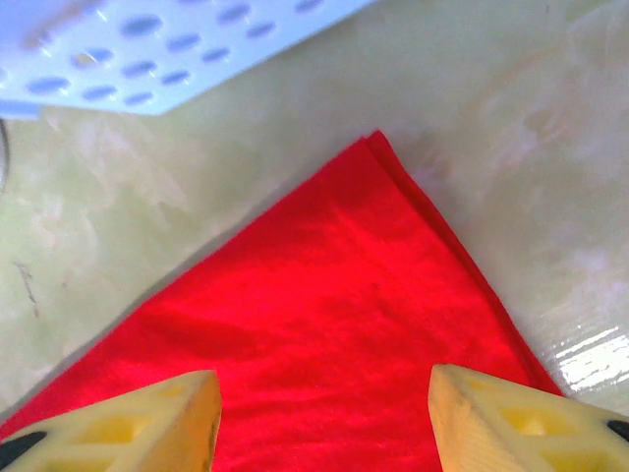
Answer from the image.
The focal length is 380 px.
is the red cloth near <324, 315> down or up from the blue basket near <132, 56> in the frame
down
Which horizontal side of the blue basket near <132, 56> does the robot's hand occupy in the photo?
right
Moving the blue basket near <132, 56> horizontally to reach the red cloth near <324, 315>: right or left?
right
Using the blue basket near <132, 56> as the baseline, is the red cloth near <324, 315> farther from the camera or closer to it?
farther
